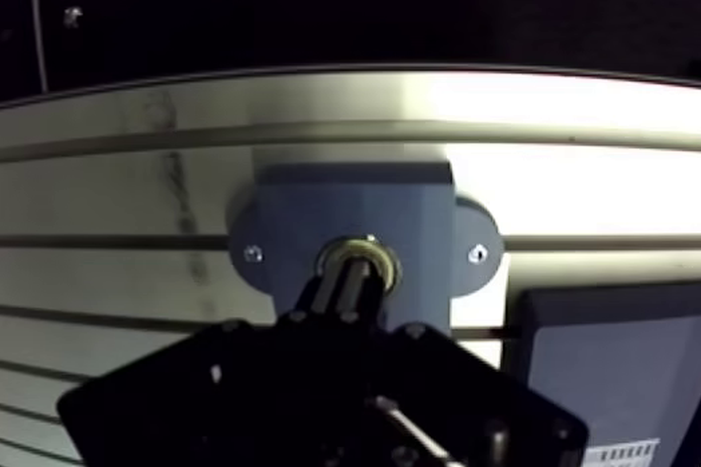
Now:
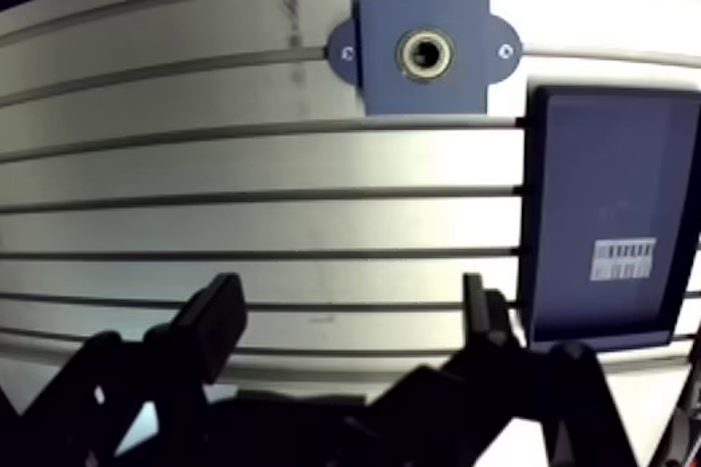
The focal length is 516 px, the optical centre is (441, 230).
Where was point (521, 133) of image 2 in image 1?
[496, 344]
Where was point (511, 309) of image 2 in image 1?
out of view
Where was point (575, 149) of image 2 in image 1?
[568, 362]
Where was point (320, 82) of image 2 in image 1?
[226, 279]
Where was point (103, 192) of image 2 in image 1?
[10, 355]
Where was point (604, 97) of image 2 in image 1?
[613, 319]
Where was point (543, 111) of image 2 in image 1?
[527, 341]
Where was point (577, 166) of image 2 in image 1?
[568, 380]
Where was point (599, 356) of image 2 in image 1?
out of view
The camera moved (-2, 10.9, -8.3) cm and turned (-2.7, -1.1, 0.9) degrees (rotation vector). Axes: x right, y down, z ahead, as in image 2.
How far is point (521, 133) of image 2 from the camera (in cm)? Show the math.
Match in image 1: (496, 344)
Lens distortion: small
Corrected for the turn = (496, 344) rotated by (2.7, 1.1, -0.9) degrees = (507, 318)
Parallax in y = 318 − 133 = 185 px
Pixels from centre = 318 − 230 = 88 px
Depth = (focal length × move down − pixels from centre × move ahead) / parallax = (516 × 10.9 − 88 × (-8.3)) / 185 = (5624.4 − (-730.4)) / 185 = 6354.8 / 185 = 34.4 cm
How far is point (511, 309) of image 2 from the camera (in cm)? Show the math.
Match in image 1: out of view, so can't triangulate
Estimated depth ≈ 41.1 cm
